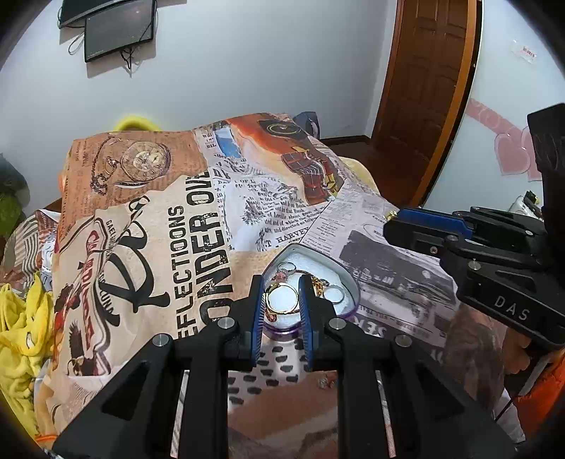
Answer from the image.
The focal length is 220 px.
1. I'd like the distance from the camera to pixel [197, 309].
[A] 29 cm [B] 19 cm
[B]
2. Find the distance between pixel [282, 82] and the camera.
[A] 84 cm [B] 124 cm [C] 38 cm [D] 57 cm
[B]
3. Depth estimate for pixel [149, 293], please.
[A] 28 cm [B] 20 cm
[B]
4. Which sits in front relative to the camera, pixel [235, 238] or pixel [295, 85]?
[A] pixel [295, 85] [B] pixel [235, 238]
[B]
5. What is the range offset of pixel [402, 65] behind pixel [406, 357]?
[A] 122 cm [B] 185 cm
[A]
